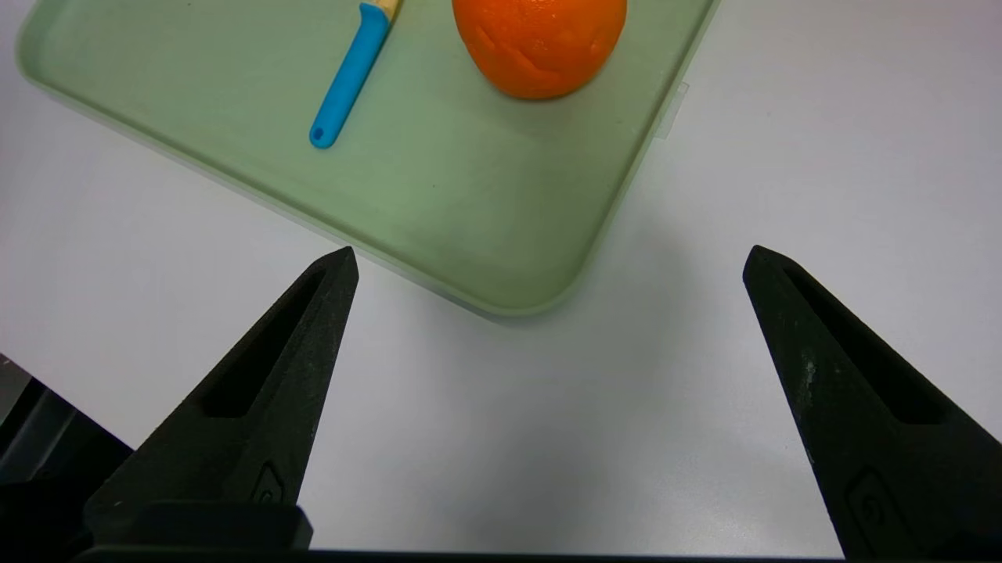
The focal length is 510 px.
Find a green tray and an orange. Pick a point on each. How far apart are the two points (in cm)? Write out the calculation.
Green tray: pixel (467, 181), depth ≈ 24.9 cm
Orange: pixel (541, 41), depth ≈ 19.5 cm
Gap across the image ≈ 5.4 cm
Depth gap = 24.9 − 19.5 = 5.4 cm
Total distance = √(gap across the image² + depth gap²) = √(5.4² + 5.4²) = 7.6 cm
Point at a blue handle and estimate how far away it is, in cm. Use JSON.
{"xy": [339, 100], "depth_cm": 26.2}
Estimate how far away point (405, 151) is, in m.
0.258
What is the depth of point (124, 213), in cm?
28.5
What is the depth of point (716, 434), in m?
0.208
